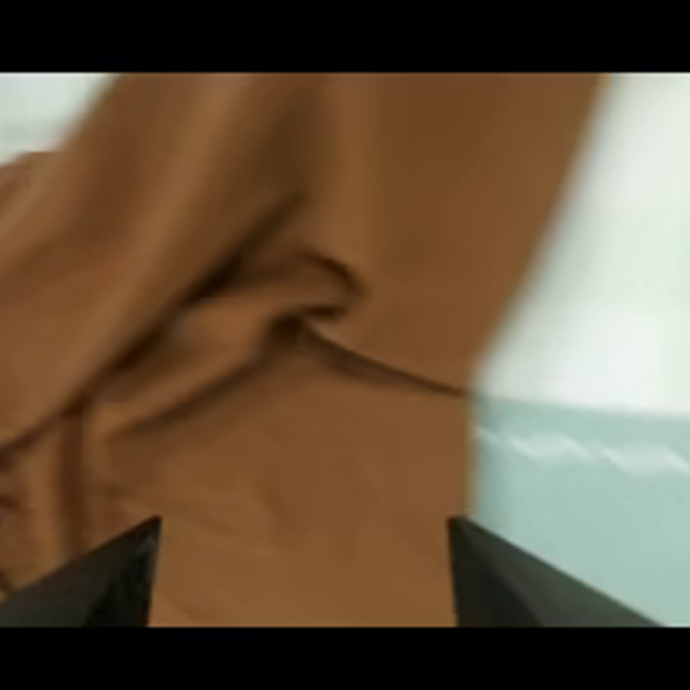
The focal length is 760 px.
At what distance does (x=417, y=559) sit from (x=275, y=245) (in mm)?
158

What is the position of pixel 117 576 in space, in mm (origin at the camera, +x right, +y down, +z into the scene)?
(-48, 48, 154)

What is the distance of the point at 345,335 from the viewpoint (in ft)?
1.117

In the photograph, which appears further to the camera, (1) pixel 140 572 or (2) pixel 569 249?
(2) pixel 569 249

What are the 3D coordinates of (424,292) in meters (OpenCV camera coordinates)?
(0.033, -0.022, 0.325)

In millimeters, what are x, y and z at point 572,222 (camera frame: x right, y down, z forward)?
(85, -45, 291)

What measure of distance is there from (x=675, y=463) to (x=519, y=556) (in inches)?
5.80

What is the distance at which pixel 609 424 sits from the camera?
0.298m

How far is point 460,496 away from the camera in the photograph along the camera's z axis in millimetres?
333

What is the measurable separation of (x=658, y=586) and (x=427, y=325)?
5.39 inches

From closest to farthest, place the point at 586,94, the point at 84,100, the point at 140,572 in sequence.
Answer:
the point at 140,572 → the point at 586,94 → the point at 84,100

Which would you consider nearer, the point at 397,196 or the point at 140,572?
the point at 140,572

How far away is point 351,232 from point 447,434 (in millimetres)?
97

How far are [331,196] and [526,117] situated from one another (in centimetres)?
8.5

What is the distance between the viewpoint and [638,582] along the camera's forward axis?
0.302 m

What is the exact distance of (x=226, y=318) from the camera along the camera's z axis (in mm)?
354

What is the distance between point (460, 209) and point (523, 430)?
0.307 feet

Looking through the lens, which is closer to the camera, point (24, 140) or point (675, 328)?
point (675, 328)

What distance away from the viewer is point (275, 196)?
339 millimetres

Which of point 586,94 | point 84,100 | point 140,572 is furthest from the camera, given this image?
point 84,100

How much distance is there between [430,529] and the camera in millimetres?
342

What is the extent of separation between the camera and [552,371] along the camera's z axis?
0.306m

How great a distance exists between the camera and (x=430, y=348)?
0.328 meters
